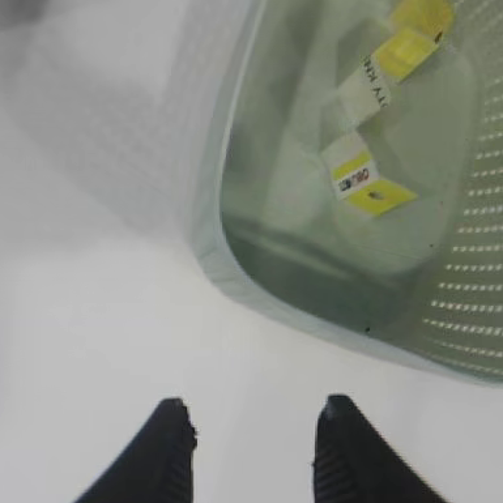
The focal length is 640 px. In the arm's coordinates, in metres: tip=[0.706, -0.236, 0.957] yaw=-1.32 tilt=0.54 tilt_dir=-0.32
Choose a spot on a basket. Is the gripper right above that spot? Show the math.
Basket: pixel (451, 188)
Where the gripper would land: (125, 348)
Error right in the image ≈ 0.161 m
Error up in the image ≈ 0.075 m
Image right, in the arm's axes = (cos(yaw), sin(yaw)) = (cos(-1.32), sin(-1.32)) = (0.248, -0.969)
Image up, in the arm's axes = (-sin(yaw), cos(yaw)) = (0.969, 0.248)
Move = error right · image right + error up · image up = 0.161 · (0.248, -0.969) + 0.075 · (0.969, 0.248) = (0.113, -0.137) m
Goal = tip + move = (0.706, -0.236) + (0.113, -0.137) = (0.819, -0.373) m
Distance to move = √(0.113² + (-0.137)²) = 0.178 m
Lined up (within 0.02 m)? 0.178 ≥ 0.02, so no
